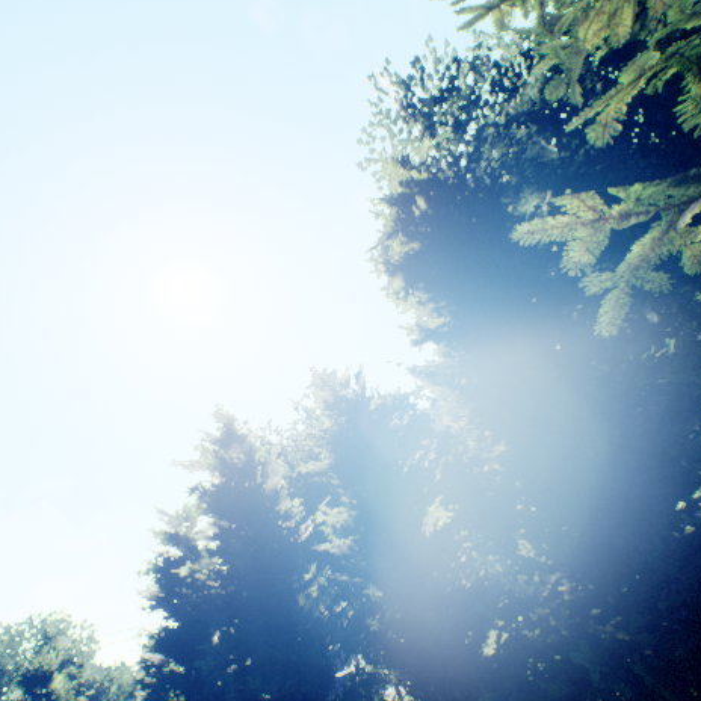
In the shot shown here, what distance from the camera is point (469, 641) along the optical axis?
403 inches

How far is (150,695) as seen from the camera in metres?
56.1

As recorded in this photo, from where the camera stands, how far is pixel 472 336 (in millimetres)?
10707

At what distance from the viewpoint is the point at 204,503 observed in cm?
1613

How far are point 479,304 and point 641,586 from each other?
262 inches

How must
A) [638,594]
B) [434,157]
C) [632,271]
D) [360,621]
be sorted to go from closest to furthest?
[632,271]
[638,594]
[360,621]
[434,157]

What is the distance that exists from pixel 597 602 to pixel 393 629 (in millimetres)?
4314

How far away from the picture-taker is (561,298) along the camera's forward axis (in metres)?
10.1

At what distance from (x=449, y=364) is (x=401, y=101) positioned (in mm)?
14140

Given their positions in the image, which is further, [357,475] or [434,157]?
[434,157]

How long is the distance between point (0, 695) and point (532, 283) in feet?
327

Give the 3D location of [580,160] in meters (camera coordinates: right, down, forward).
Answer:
(8.05, -6.54, 17.41)

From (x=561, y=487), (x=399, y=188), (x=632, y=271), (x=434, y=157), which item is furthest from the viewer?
(x=434, y=157)

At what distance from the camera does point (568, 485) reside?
821 centimetres

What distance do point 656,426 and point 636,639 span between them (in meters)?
3.62

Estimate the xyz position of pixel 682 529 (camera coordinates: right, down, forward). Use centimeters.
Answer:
(639, 348, 899)

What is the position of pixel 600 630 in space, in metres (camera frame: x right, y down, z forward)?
(4.24, 4.78, 7.80)

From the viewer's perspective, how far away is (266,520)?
1529 centimetres

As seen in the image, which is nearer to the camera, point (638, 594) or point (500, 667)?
point (638, 594)

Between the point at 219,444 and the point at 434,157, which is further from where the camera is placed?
the point at 434,157

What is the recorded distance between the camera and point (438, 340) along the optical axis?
11530 mm

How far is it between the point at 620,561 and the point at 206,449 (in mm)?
13412

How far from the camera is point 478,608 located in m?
10.3
